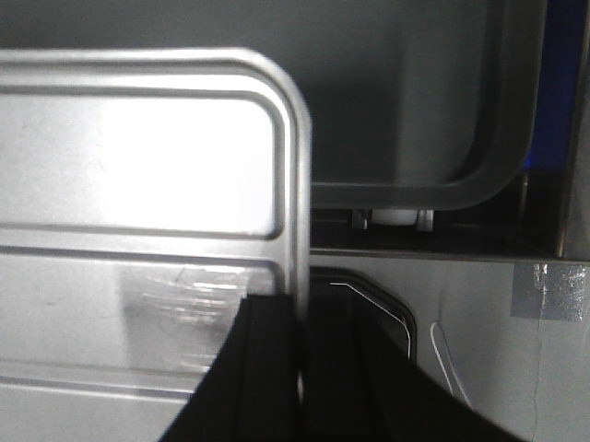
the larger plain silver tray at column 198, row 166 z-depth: 10.3 cm
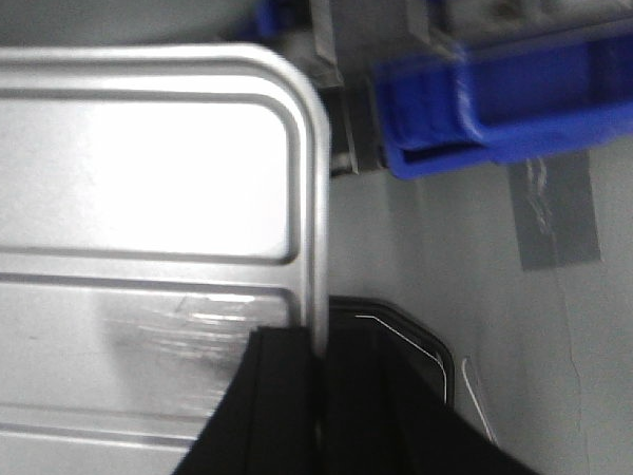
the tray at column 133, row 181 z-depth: 10.8 cm
